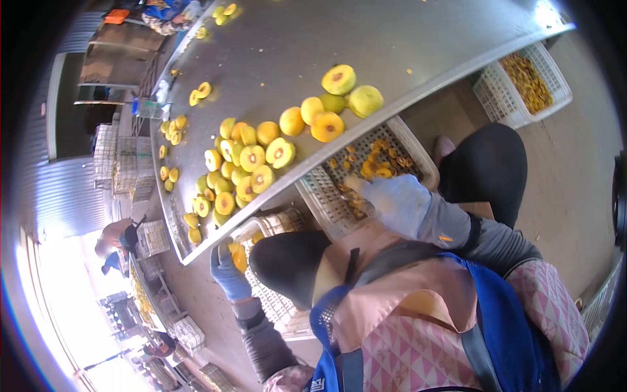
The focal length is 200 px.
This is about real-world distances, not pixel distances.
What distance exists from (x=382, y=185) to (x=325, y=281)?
0.842 feet

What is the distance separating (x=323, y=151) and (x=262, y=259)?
283 millimetres

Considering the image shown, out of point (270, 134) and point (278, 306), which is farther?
point (278, 306)

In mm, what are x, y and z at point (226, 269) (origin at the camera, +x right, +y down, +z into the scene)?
(-179, 127, 328)

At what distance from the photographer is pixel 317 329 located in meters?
0.239

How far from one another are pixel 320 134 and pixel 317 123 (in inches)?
0.97

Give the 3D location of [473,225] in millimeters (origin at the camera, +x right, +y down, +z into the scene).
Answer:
(226, 36, 236)

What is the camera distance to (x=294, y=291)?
478 millimetres

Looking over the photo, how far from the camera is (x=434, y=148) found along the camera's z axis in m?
0.641

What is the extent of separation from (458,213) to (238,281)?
39.4cm

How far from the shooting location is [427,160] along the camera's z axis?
0.445 meters

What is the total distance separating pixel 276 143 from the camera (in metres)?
0.424

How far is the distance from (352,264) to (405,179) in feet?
0.802

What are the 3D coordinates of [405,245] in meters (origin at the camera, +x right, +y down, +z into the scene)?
(0.173, 0.092, 0.388)

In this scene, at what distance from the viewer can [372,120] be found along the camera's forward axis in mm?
324

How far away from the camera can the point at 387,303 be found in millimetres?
199

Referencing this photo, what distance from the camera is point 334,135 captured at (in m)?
0.391

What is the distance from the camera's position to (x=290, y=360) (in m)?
0.343

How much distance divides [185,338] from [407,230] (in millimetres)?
2769
